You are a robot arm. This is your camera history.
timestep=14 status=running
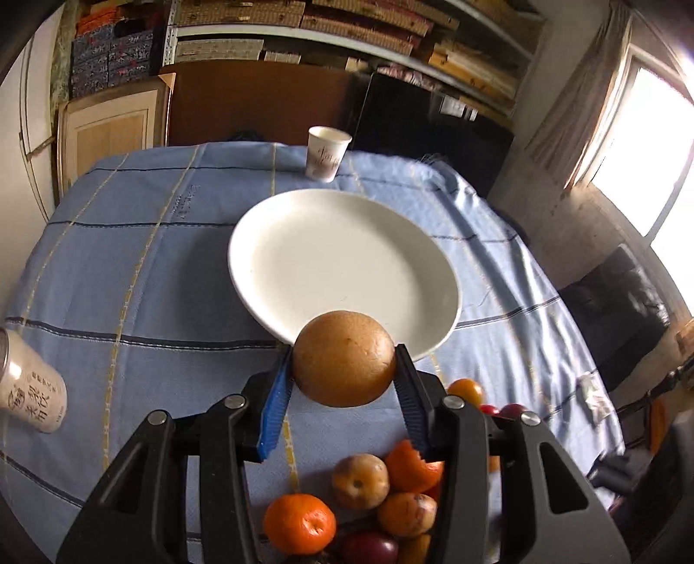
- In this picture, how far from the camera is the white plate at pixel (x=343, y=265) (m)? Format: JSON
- {"answer_m": 0.309}
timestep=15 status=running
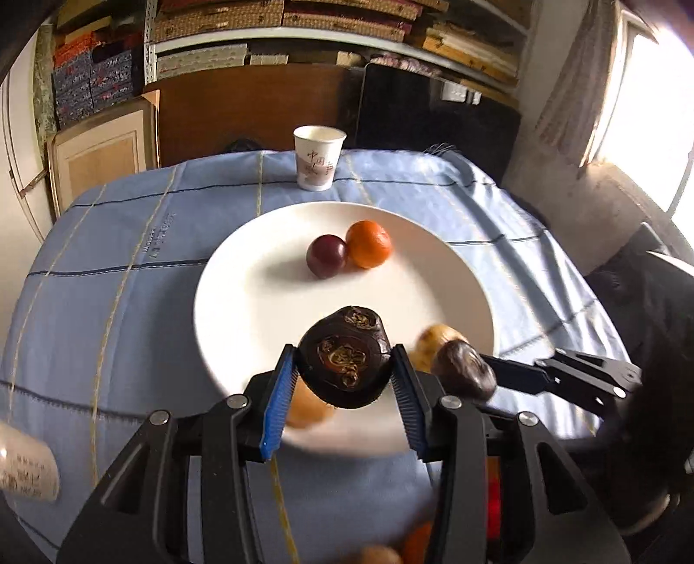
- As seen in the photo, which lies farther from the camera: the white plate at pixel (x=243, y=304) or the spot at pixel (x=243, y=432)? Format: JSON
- {"answer": "white plate at pixel (x=243, y=304)"}
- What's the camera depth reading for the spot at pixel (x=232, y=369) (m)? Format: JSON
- {"answer_m": 0.161}
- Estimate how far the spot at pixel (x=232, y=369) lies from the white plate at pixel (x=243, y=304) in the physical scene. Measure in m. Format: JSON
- {"answer_m": 0.068}
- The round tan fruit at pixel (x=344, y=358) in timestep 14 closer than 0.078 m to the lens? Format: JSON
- {"answer": false}
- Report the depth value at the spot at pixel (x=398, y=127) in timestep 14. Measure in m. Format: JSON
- {"answer_m": 1.070}
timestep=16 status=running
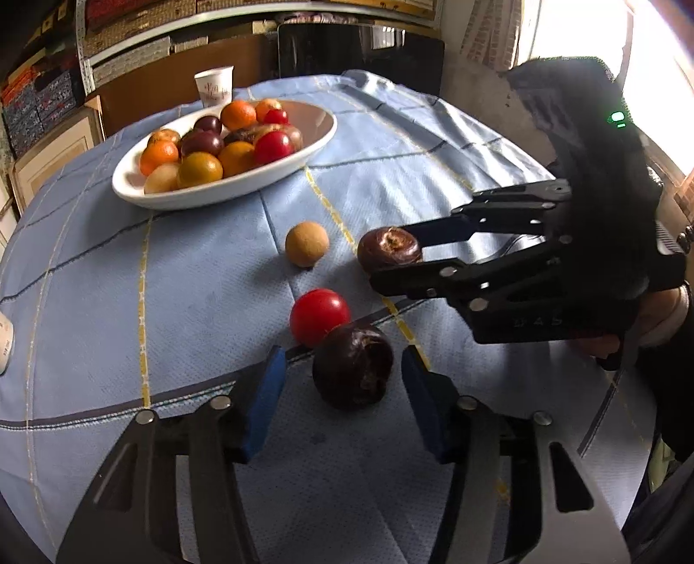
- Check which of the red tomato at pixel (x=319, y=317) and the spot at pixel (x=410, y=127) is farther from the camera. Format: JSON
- {"answer": "spot at pixel (x=410, y=127)"}
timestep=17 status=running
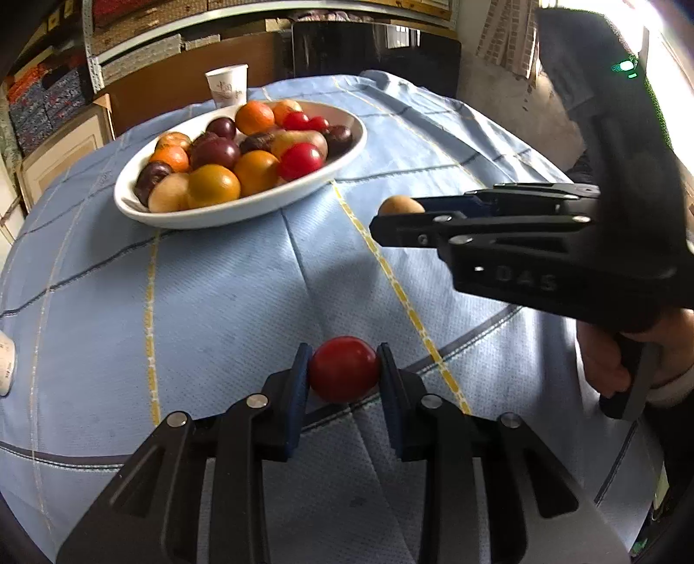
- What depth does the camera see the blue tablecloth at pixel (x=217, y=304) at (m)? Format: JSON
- {"answer_m": 0.148}
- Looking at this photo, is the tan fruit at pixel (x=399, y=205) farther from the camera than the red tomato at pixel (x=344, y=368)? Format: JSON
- {"answer": true}
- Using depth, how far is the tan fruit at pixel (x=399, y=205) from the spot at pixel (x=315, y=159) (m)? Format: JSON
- {"answer_m": 0.067}
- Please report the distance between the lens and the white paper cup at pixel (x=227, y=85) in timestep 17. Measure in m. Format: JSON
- {"answer_m": 0.307}
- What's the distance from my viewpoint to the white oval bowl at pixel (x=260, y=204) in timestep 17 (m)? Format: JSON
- {"answer_m": 0.156}
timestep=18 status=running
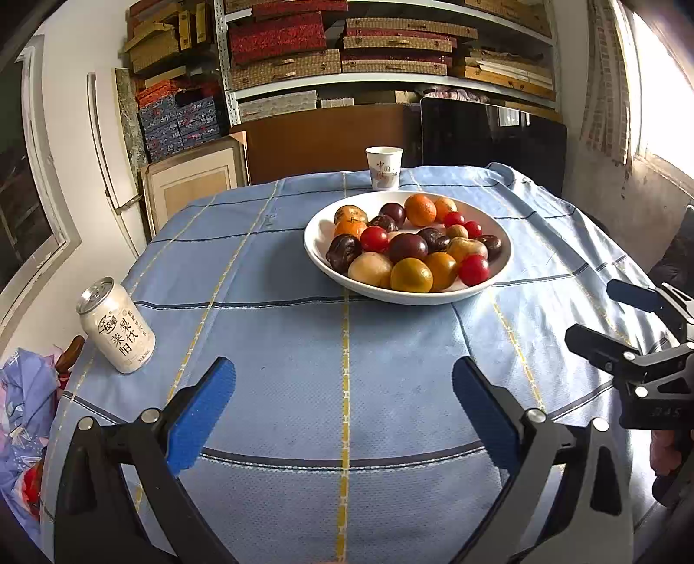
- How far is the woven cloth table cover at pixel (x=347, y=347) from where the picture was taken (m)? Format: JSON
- {"answer_m": 0.226}
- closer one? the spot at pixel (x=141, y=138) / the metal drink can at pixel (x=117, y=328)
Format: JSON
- {"answer": "metal drink can at pixel (x=117, y=328)"}
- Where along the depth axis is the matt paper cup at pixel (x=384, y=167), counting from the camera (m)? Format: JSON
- {"answer_m": 0.463}
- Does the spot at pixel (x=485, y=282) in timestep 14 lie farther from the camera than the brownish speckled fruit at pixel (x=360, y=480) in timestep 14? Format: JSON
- {"answer": true}
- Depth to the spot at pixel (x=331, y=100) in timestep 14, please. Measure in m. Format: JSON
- {"answer_m": 0.992}
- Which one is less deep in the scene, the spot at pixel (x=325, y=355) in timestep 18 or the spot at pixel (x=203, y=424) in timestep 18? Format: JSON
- {"answer": "spot at pixel (x=203, y=424) in timestep 18"}
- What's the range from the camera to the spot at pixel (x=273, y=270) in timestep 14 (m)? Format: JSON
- {"answer_m": 0.272}
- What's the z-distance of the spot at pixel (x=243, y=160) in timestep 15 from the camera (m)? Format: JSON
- {"answer_m": 0.404}
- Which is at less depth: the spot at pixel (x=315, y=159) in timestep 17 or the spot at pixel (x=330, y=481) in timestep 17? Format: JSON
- {"answer": "spot at pixel (x=330, y=481) in timestep 17"}
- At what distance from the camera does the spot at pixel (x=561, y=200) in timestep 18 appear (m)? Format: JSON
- {"answer_m": 0.426}
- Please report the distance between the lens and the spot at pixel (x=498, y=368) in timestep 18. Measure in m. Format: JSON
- {"answer_m": 0.190}
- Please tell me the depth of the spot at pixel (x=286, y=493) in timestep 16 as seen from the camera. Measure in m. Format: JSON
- {"answer_m": 0.093}
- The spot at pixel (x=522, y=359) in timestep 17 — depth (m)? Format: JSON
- {"answer_m": 0.132}
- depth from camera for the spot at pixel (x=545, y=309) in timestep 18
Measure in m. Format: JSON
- {"answer_m": 0.232}
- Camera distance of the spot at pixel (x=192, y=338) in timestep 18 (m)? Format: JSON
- {"answer_m": 0.245}
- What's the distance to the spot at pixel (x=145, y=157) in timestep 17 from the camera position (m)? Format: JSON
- {"answer_m": 0.213}
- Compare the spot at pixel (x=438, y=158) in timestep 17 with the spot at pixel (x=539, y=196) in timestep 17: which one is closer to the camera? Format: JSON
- {"answer": "spot at pixel (x=539, y=196) in timestep 17"}
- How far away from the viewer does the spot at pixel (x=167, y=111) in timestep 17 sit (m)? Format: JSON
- {"answer_m": 0.790}
